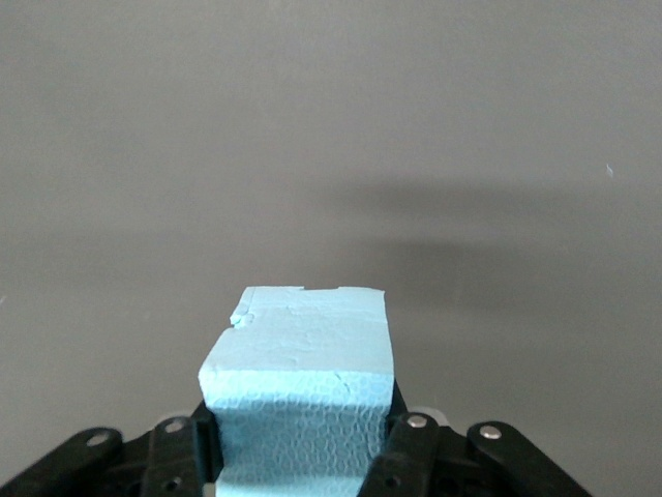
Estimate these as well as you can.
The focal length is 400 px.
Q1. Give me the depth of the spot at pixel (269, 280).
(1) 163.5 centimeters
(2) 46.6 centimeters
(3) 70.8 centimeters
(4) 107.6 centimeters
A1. (2) 46.6 centimeters

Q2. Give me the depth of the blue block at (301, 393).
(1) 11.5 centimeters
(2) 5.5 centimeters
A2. (1) 11.5 centimeters

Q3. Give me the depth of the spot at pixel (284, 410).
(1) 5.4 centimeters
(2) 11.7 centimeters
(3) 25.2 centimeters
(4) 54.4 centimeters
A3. (2) 11.7 centimeters

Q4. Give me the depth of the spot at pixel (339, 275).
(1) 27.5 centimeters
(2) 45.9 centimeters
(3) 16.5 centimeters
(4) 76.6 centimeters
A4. (2) 45.9 centimeters

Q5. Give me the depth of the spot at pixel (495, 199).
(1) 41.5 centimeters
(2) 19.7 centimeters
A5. (1) 41.5 centimeters

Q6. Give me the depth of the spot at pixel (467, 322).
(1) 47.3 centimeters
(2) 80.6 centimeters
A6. (1) 47.3 centimeters

